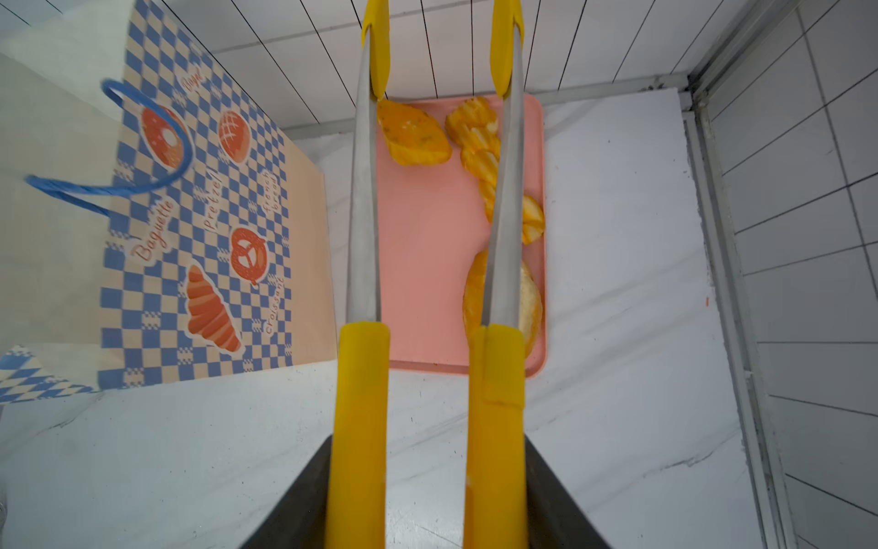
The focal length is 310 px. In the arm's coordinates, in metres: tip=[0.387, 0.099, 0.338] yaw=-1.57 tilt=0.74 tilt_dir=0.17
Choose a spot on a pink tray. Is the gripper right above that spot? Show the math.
Pink tray: pixel (427, 237)
Going straight down, the gripper lands at: (466, 384)
Offset right in the picture: about -0.052 m
Offset up in the picture: about 0.188 m
Picture right, in the arm's axes = (cos(yaw), sin(yaw)) = (cos(-1.57), sin(-1.57)) = (0.001, -1.000)
Picture up, in the arm's axes = (-sin(yaw), cos(yaw)) = (1.000, 0.001)
Move = offset right * picture right + offset up * picture up = -0.052 * (0.001, -1.000) + 0.188 * (1.000, 0.001) = (0.188, 0.052) m
New position = tip + move = (0.387, 0.099) + (0.188, 0.052) = (0.575, 0.151) m
Distance to move = sqrt(0.188^2 + 0.052^2) = 0.195 m
Lined up (within 0.02 m)? 0.195 >= 0.02, so no
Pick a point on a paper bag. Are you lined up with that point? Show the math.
Paper bag: pixel (190, 237)
Going straight down, the gripper lands at: (466, 384)
Offset right in the picture: about -0.216 m
Offset up in the picture: about 0.116 m
Picture right, in the arm's axes = (cos(yaw), sin(yaw)) = (cos(-1.57), sin(-1.57)) = (0.001, -1.000)
Picture up, in the arm's axes = (-sin(yaw), cos(yaw)) = (1.000, 0.001)
Move = offset right * picture right + offset up * picture up = -0.216 * (0.001, -1.000) + 0.116 * (1.000, 0.001) = (0.116, 0.216) m
New position = tip + move = (0.387, 0.099) + (0.116, 0.216) = (0.503, 0.315) m
Distance to move = sqrt(0.116^2 + 0.216^2) = 0.245 m
Lined up (within 0.02 m)? 0.245 >= 0.02, so no
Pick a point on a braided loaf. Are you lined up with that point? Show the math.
Braided loaf: pixel (479, 142)
Going straight down, the gripper lands at: (466, 384)
Offset right in the picture: about 0.027 m
Offset up in the picture: about 0.303 m
Picture right, in the arm's axes = (cos(yaw), sin(yaw)) = (cos(-1.57), sin(-1.57)) = (0.001, -1.000)
Picture up, in the arm's axes = (-sin(yaw), cos(yaw)) = (1.000, 0.001)
Move = offset right * picture right + offset up * picture up = 0.027 * (0.001, -1.000) + 0.303 * (1.000, 0.001) = (0.303, -0.027) m
New position = tip + move = (0.387, 0.099) + (0.303, -0.027) = (0.690, 0.072) m
Distance to move = sqrt(0.303^2 + (-0.027)^2) = 0.304 m
Lined up (within 0.02 m)? 0.304 >= 0.02, so no
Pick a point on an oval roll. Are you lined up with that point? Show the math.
Oval roll: pixel (413, 135)
Going straight down, the gripper lands at: (466, 384)
Offset right in the picture: about -0.063 m
Offset up in the picture: about 0.305 m
Picture right, in the arm's axes = (cos(yaw), sin(yaw)) = (cos(-1.57), sin(-1.57)) = (0.001, -1.000)
Picture up, in the arm's axes = (-sin(yaw), cos(yaw)) = (1.000, 0.001)
Move = offset right * picture right + offset up * picture up = -0.063 * (0.001, -1.000) + 0.305 * (1.000, 0.001) = (0.305, 0.063) m
New position = tip + move = (0.387, 0.099) + (0.305, 0.063) = (0.692, 0.162) m
Distance to move = sqrt(0.305^2 + 0.063^2) = 0.311 m
Lined up (within 0.02 m)? 0.311 >= 0.02, so no
